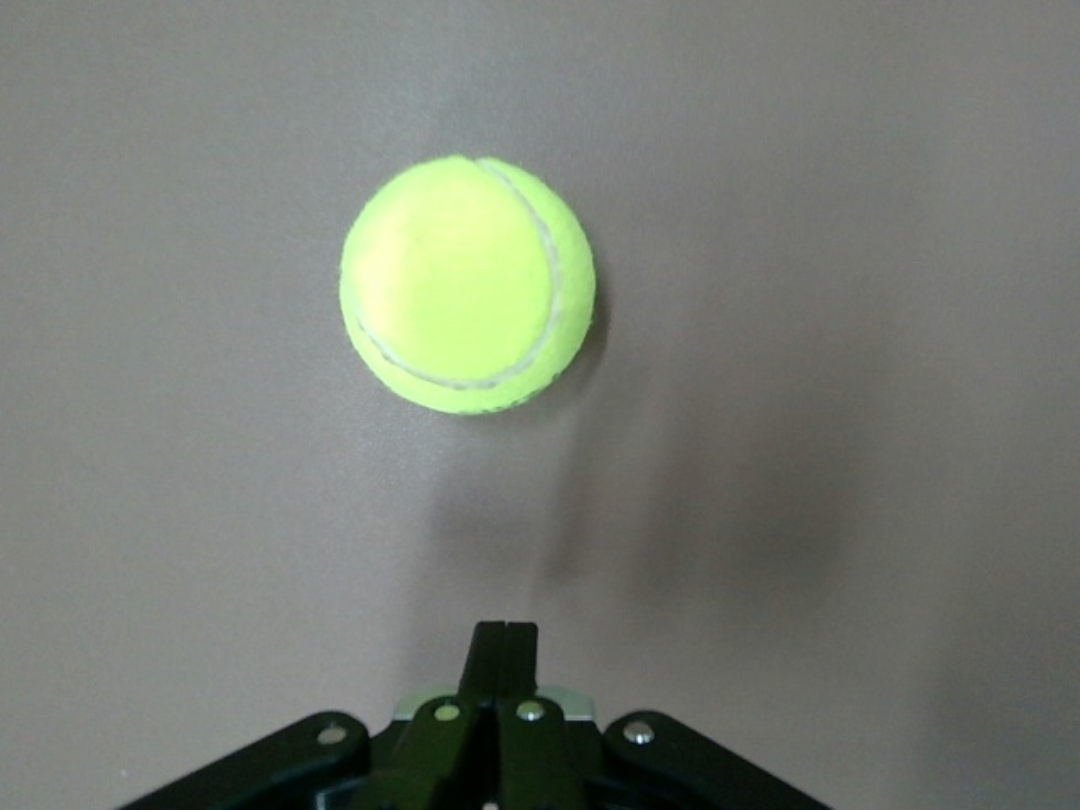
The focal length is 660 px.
Q1. will need to grip the tennis ball seen at (466, 260), how wide is it
Use centimetres. Say it as you would aloud.
A1. six centimetres

Q2. distance camera the tennis ball seen at (466, 260)
Use centimetres. Say it as you would aloud.
A2. fifteen centimetres

